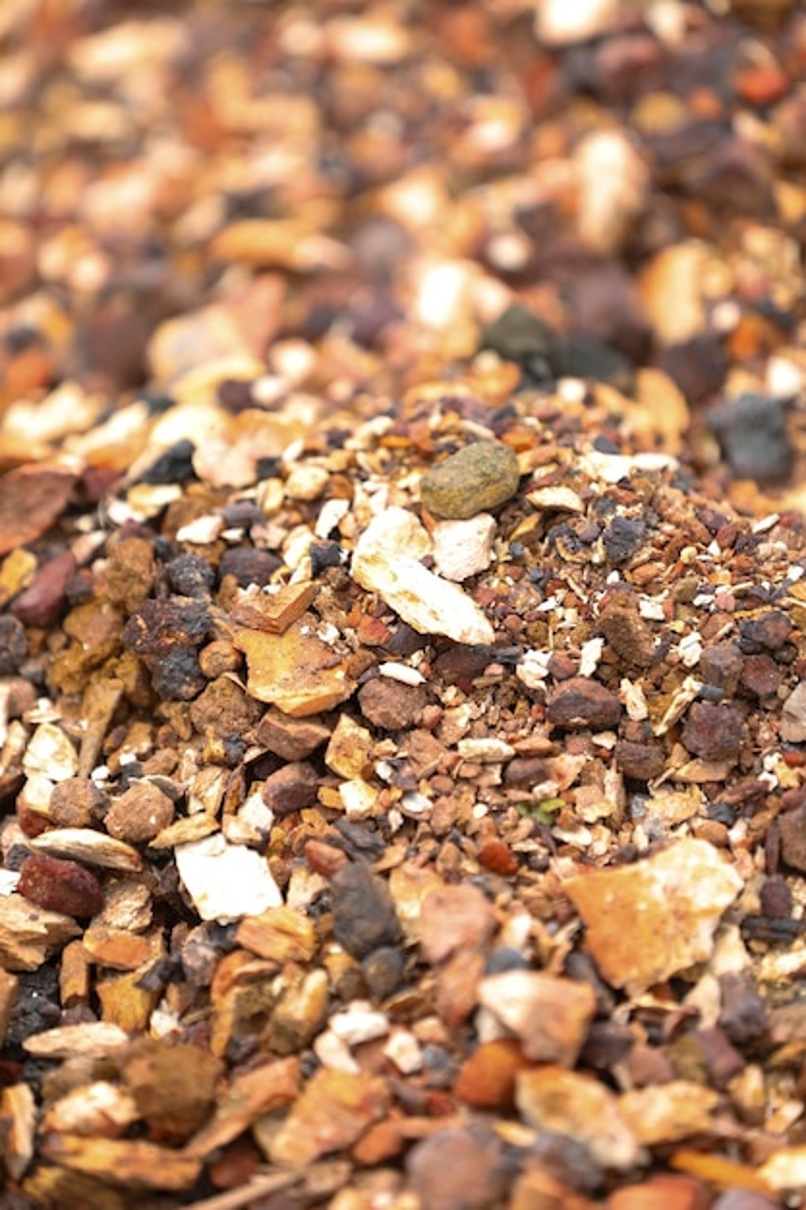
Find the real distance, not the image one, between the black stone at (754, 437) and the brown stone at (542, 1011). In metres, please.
0.135 m
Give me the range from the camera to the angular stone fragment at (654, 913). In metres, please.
0.253 m
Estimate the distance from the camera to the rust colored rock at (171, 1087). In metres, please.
0.247 m
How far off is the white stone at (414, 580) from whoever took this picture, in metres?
0.282 m
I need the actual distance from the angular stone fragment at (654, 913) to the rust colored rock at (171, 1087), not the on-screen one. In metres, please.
0.064 m
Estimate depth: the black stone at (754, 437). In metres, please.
0.343 m
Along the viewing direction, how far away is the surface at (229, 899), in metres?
0.266 m
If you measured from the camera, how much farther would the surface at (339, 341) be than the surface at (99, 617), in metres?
0.076 m
